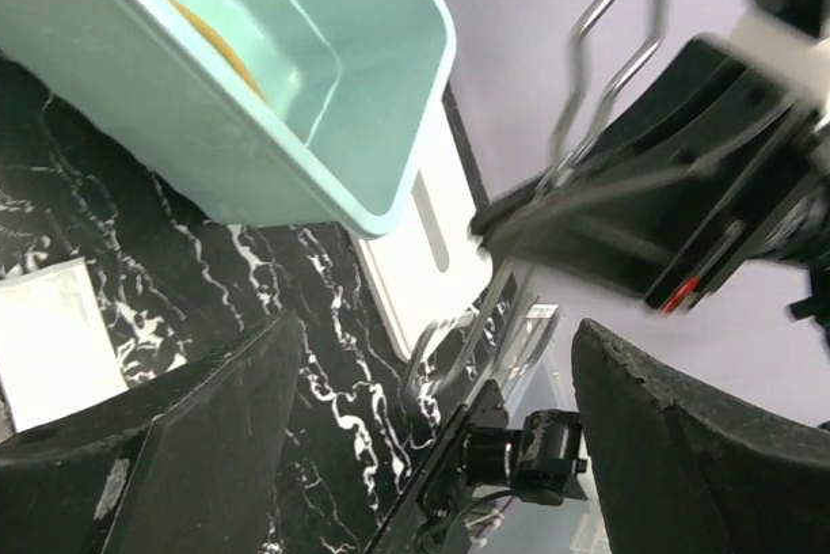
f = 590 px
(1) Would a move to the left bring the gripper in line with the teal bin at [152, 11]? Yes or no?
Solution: Yes
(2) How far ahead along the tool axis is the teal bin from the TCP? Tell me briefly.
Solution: The teal bin: 141 millimetres.
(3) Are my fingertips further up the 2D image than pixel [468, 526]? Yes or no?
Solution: Yes.
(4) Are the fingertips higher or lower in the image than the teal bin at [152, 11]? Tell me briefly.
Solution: In the image, the fingertips appear lower than the teal bin at [152, 11].
